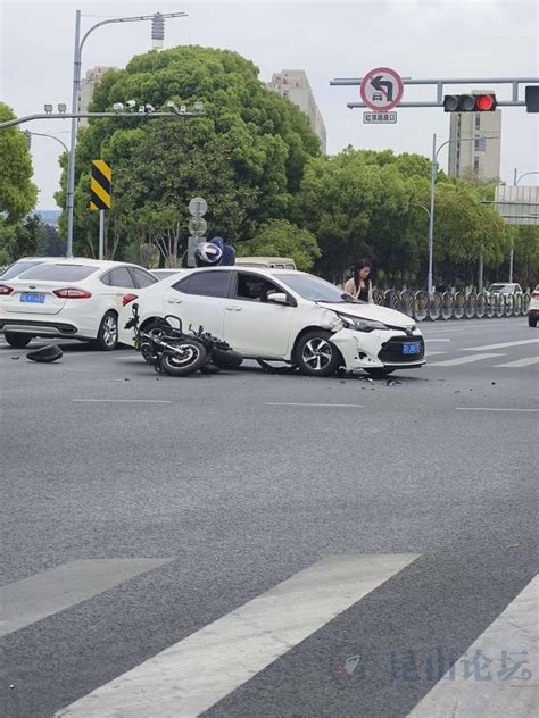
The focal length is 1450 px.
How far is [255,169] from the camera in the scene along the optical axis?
6562cm

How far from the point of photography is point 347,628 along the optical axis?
536 centimetres

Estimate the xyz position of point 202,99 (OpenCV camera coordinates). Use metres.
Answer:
(-2.99, -11.69, 65.38)

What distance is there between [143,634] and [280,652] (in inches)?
22.1

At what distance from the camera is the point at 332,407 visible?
1440cm

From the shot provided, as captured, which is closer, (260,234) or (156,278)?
(156,278)

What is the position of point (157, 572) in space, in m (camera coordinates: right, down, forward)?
(-0.50, 0.95, 6.45)

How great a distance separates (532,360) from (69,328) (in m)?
7.61

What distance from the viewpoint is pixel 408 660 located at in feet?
16.1

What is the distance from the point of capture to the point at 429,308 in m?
51.9

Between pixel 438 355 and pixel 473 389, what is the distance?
7714 millimetres

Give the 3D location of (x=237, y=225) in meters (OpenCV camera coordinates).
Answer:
(-1.37, -5.65, 61.50)

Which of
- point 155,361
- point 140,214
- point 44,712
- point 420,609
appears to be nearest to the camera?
point 44,712

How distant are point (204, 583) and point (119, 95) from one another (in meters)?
65.7

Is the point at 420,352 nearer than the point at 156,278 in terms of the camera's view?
Yes

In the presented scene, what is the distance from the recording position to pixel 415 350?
1836 centimetres

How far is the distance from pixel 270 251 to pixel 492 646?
56.9 metres

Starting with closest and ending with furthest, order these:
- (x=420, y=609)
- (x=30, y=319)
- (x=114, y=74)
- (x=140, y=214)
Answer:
(x=420, y=609)
(x=30, y=319)
(x=140, y=214)
(x=114, y=74)

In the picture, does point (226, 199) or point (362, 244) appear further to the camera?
point (362, 244)

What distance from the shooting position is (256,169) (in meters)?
65.6

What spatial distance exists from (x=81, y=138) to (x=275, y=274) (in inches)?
2198

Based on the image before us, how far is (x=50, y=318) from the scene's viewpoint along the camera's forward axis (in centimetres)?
2231

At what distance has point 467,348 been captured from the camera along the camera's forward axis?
2773 cm
